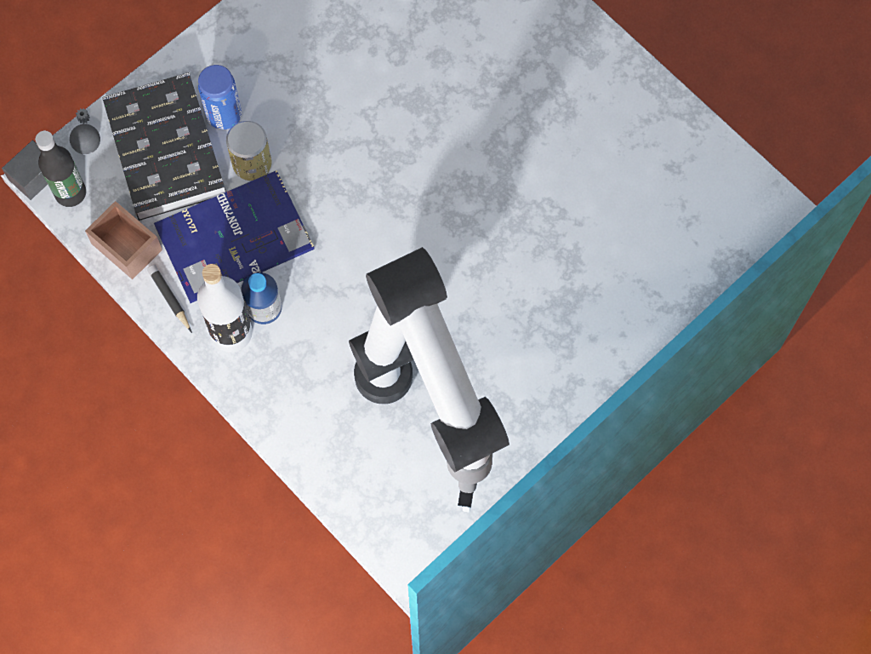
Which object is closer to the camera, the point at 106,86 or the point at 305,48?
the point at 305,48

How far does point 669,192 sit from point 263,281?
782 mm

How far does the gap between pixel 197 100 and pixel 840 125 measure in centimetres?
159.5

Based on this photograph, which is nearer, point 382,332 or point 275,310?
point 382,332

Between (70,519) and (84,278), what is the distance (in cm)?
55.2

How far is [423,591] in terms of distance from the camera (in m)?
2.692

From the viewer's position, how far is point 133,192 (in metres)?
3.227

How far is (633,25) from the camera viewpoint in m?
4.165

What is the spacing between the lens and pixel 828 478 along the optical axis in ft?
12.475

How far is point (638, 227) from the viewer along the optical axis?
3243mm

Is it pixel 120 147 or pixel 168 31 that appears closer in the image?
pixel 120 147

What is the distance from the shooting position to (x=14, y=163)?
3.223 meters

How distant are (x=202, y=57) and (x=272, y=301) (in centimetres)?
56.0

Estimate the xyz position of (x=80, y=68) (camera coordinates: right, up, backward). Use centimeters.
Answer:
(-83.4, 60.6, -412.7)

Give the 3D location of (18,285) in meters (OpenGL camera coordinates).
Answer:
(-0.937, 0.093, -3.948)

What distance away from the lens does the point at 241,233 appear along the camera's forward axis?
322.4cm

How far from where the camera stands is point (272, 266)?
3.214m
